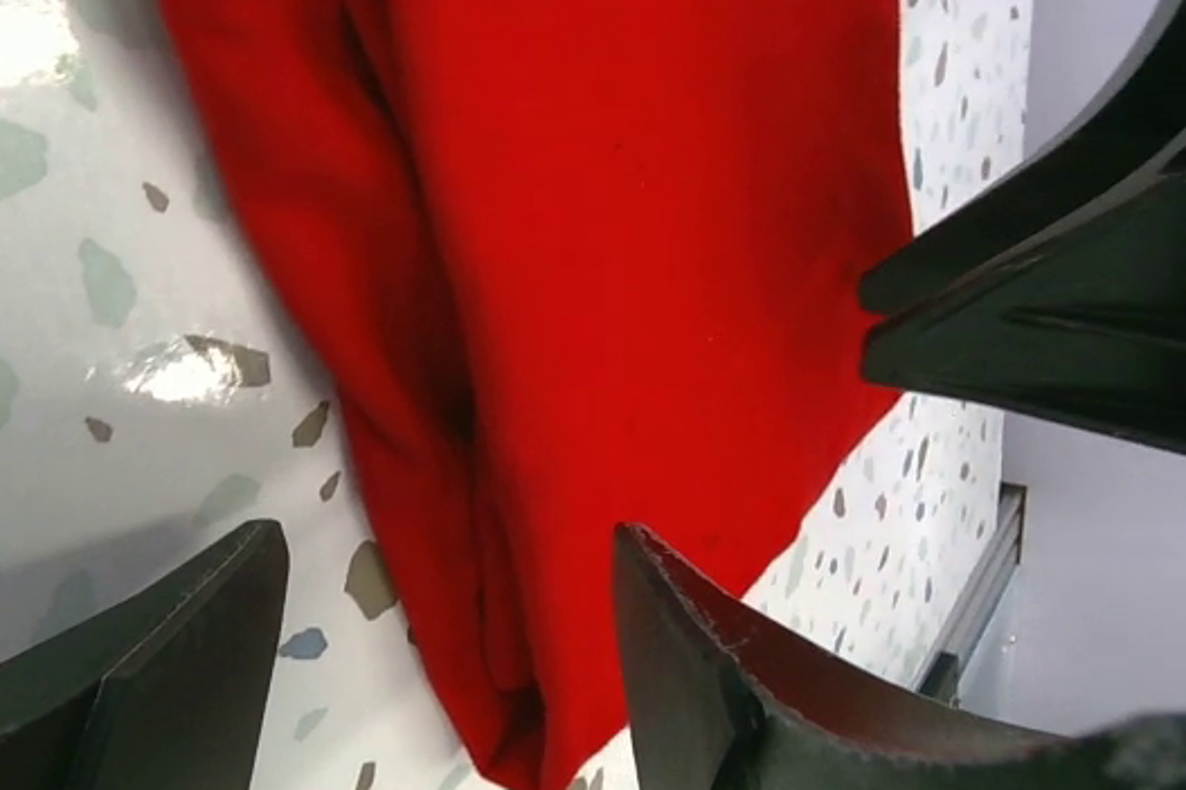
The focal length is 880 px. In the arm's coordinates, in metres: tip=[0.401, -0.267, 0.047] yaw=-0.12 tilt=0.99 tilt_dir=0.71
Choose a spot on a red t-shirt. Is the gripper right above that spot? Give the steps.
Red t-shirt: pixel (615, 185)
Going straight down, the gripper lands at: (313, 493)
Error right in the image ≈ 0.063 m
Error up in the image ≈ 0.061 m
Image right, in the arm's axes = (cos(yaw), sin(yaw)) = (cos(-0.12), sin(-0.12)) = (0.993, -0.120)
Image up, in the arm's axes = (-sin(yaw), cos(yaw)) = (0.120, 0.993)
Move = error right * image right + error up * image up = 0.063 * (0.993, -0.120) + 0.061 * (0.120, 0.993) = (0.070, 0.053) m
Goal = tip + move = (0.401, -0.267) + (0.070, 0.053) = (0.471, -0.214) m
Distance to move = sqrt(0.070^2 + 0.053^2) = 0.088 m
Lined up (within 0.02 m)? 0.088 >= 0.02, so no
